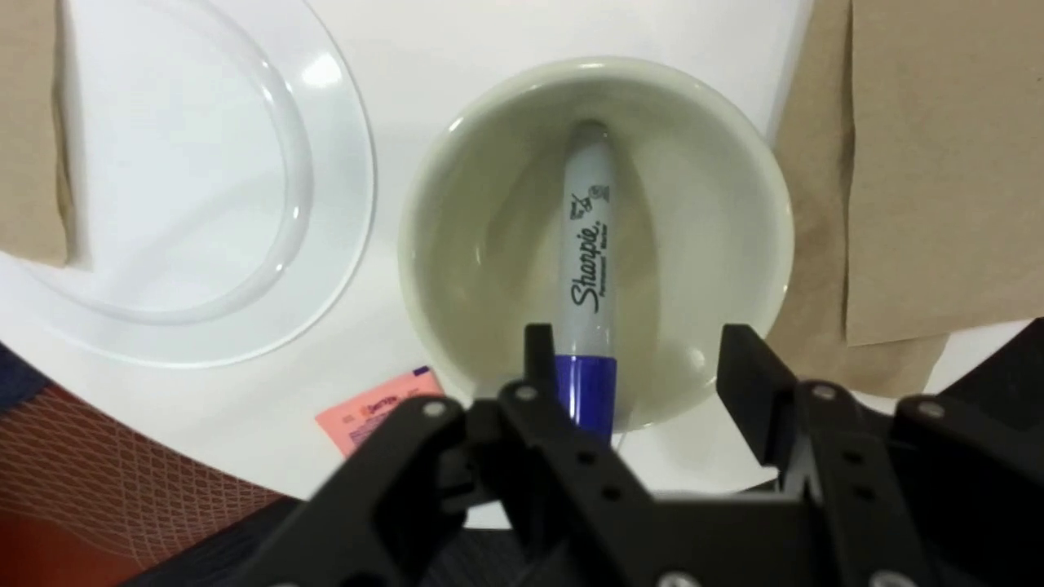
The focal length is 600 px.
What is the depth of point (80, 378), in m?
0.284
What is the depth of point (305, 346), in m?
0.281
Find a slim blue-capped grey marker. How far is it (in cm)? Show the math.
Location: (586, 276)
Opposite edges: (560, 284), (610, 283)
Size in pixels = √((610 − 560)² + (284 − 283)²) = 50 px
Physical size ≈ 1.8 cm
Depth = focal length × physical size / size in pixels = 600 × 1.8 / 50 = 21.6 cm
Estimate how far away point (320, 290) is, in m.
0.268
